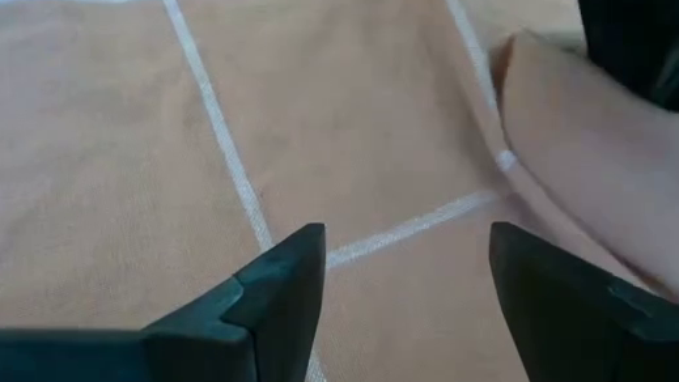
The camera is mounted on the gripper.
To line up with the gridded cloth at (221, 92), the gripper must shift left.
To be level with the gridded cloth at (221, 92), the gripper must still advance 10.8 centimeters.
